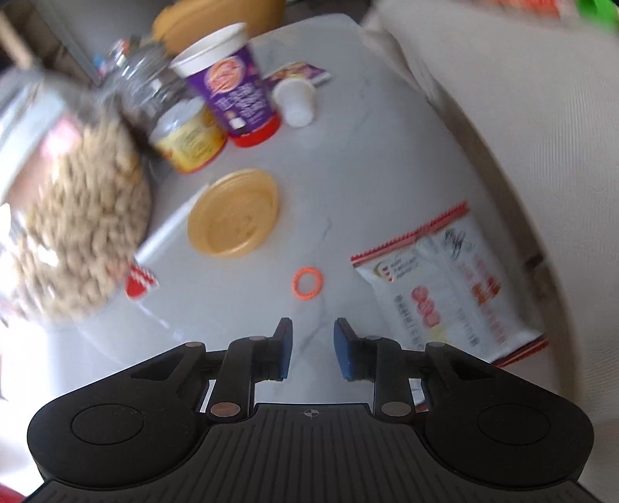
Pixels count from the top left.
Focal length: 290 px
Is the sign of range_to(the white snack packet @ (448, 286)) minus range_to(the small white cup @ (296, 100)) negative or positive? -> negative
A gripper starting at the camera moves straight at a fixed speed. Which of the white snack packet @ (448, 286) or the small yellow-labelled jar @ (189, 143) takes less time to reach? -> the white snack packet
Of the white snack packet @ (448, 286) or the small yellow-labelled jar @ (189, 143), which one would someone be wrong to call the one on the right in this photo? -> the small yellow-labelled jar
To push the large peanut jar @ (74, 216) toward the white snack packet @ (448, 286), which side of the large peanut jar @ (74, 216) does my hand go on, right or left, from the camera's view? -> left
After a horizontal flip of this frame, like a selfie preview, where would the small yellow-labelled jar @ (189, 143) appear: left or right? -> right
If a robot told to pick up whichever of the purple cup @ (232, 89) or the large peanut jar @ (74, 216) is on the left grabbed the wrong one, which did it grab? -> the purple cup
